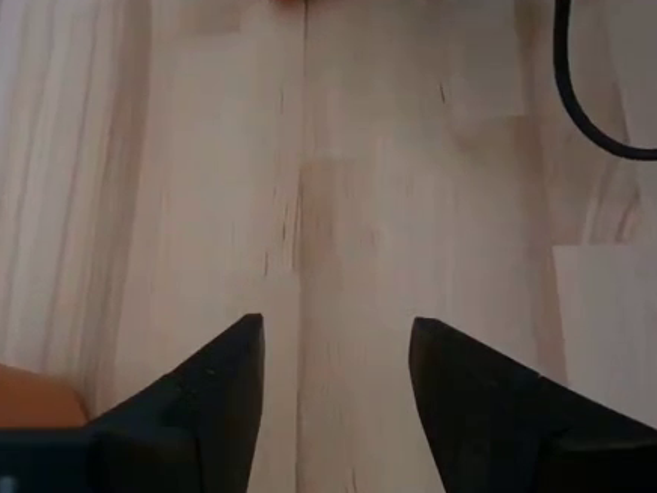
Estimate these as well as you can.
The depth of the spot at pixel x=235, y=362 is 0.08 m.
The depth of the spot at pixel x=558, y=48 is 0.30 m.
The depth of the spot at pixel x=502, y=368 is 0.08 m.
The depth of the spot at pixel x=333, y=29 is 0.33 m.
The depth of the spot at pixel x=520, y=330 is 0.26 m.
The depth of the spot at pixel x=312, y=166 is 0.30 m.
